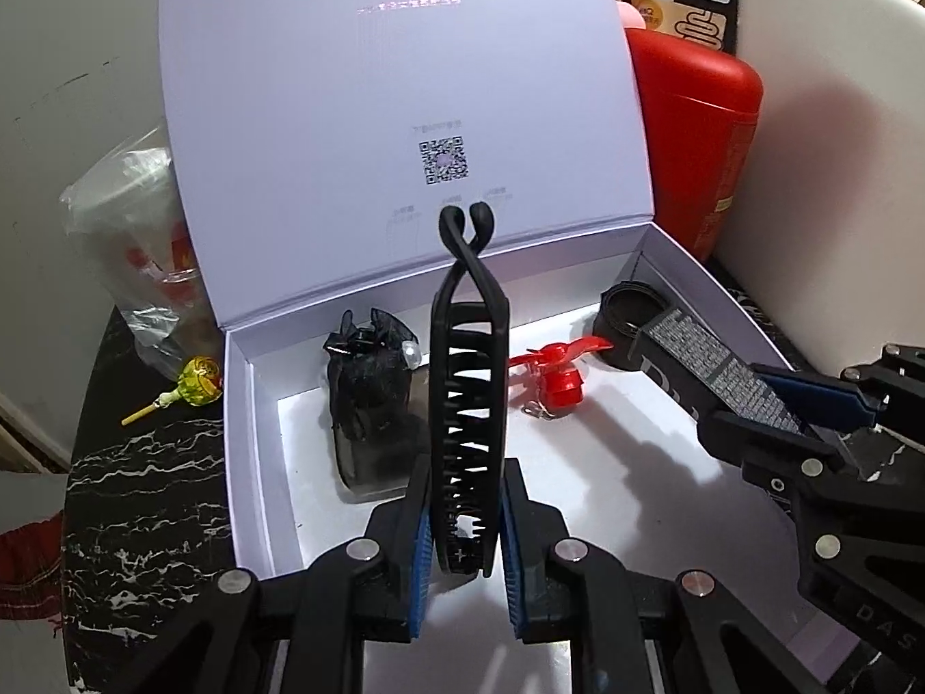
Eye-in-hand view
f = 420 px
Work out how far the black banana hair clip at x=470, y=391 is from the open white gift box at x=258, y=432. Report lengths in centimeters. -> Around 12.2 centimeters, point to point.
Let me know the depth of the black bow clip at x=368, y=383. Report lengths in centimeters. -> The depth is 14.2 centimeters.
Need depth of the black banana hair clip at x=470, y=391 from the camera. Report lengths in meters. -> Close to 0.078 meters.
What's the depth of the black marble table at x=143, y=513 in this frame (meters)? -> Roughly 0.165 meters.
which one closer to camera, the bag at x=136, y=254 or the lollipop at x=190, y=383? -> It looks like the bag is nearer.
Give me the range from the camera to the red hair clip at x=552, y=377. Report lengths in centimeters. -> 18.7 centimeters from the camera.
